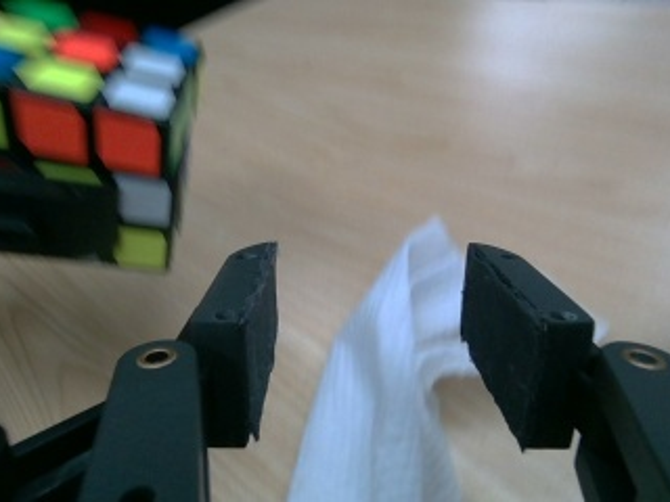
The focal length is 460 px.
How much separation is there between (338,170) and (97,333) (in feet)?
0.502

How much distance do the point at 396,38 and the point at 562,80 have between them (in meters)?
0.155

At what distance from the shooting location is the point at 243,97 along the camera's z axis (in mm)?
364

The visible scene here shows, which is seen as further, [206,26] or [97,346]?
[206,26]

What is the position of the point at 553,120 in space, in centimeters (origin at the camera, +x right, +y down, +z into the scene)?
(13.0, -7.8, 26.8)

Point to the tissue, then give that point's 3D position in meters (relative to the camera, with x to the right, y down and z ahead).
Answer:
[384,385], at (0.018, 0.048, 0.163)

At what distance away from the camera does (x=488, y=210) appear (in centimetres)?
22.3

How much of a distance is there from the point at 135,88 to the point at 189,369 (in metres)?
0.084

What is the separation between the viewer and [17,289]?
242mm

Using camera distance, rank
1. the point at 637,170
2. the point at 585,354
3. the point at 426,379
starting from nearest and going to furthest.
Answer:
the point at 585,354 → the point at 426,379 → the point at 637,170

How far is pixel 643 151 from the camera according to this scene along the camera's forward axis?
234 millimetres

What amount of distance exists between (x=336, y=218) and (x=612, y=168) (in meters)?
0.142

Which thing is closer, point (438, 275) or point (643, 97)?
point (438, 275)

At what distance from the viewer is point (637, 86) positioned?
0.278 m

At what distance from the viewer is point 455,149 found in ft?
0.864

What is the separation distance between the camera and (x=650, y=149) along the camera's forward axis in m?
0.235

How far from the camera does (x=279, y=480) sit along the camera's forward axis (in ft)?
0.488

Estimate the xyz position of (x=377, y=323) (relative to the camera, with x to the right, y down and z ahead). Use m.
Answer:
(0.017, 0.029, 0.181)
